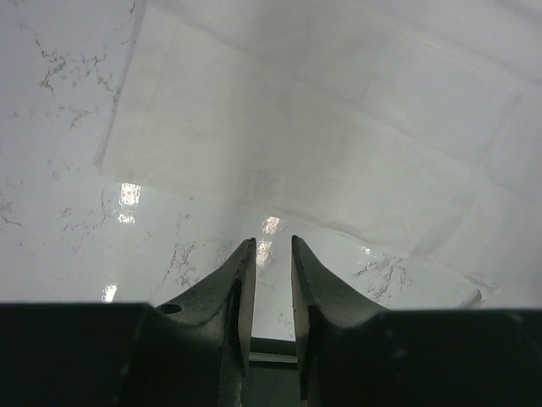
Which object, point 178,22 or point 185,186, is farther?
point 185,186

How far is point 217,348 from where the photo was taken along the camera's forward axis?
6.8 cm

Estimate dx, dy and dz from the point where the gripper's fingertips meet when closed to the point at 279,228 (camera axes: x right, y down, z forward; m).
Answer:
(0.005, 0.003, 0.151)

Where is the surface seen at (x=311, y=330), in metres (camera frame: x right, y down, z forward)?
(0.010, 0.034, 0.089)

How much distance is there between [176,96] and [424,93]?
0.658 ft

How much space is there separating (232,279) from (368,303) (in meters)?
0.039

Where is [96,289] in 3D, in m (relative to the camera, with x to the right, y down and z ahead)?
(-0.157, 0.074, 0.288)

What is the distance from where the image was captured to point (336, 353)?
56 millimetres

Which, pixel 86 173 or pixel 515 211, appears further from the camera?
pixel 515 211

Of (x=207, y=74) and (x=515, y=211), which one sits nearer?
(x=207, y=74)

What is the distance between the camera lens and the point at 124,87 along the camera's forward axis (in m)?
0.232

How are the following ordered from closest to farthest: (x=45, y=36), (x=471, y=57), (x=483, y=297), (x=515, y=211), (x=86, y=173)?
1. (x=45, y=36)
2. (x=86, y=173)
3. (x=471, y=57)
4. (x=515, y=211)
5. (x=483, y=297)

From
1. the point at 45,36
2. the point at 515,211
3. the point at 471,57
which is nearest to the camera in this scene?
the point at 45,36

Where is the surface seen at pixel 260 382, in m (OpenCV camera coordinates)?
(-0.017, 0.200, 0.372)

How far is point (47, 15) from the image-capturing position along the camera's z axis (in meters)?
0.208

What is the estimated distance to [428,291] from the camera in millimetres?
368

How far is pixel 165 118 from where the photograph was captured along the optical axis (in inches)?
9.63

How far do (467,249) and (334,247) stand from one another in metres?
0.154

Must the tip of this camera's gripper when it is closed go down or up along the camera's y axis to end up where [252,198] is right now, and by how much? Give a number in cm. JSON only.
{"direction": "up", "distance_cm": 2.4}

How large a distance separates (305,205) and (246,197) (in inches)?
2.11

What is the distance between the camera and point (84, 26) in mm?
213

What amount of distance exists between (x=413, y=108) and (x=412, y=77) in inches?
1.01

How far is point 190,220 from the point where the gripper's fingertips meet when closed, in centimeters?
14.9

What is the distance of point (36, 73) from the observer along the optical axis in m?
0.218

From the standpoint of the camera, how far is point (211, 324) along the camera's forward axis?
6.2cm

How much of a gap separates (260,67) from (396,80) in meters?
0.112

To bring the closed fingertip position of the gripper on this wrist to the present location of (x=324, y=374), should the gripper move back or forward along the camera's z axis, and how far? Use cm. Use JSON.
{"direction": "back", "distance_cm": 8.0}
